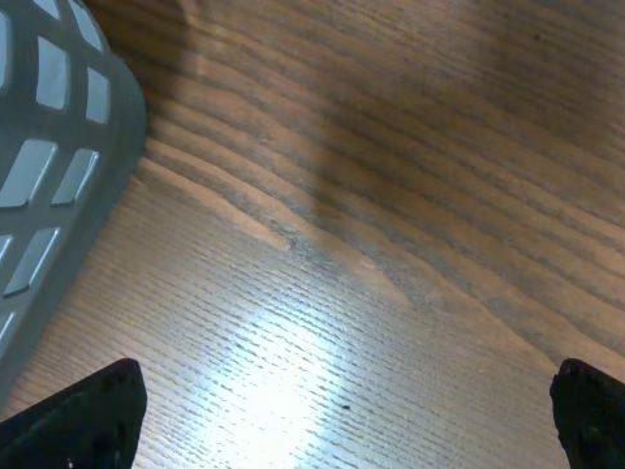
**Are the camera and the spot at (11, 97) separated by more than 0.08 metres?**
Yes.

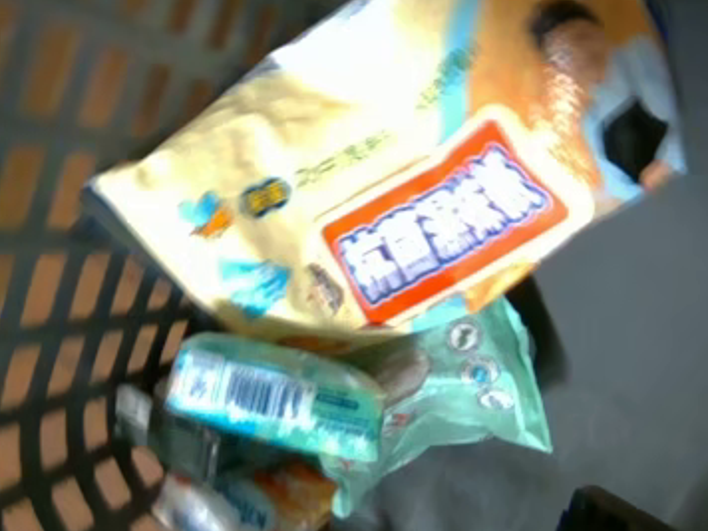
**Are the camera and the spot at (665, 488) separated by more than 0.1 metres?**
Yes.

